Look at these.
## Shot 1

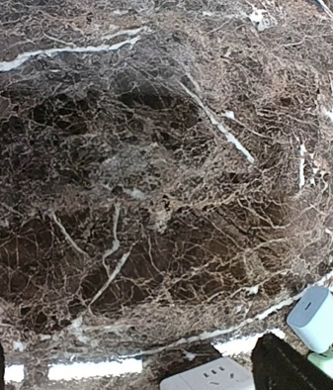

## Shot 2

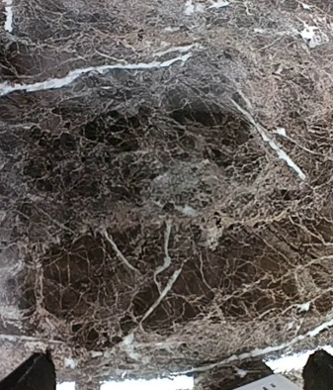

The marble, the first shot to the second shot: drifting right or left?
Right.

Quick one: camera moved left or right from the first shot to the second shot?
Left.

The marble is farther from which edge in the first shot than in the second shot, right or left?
Right.

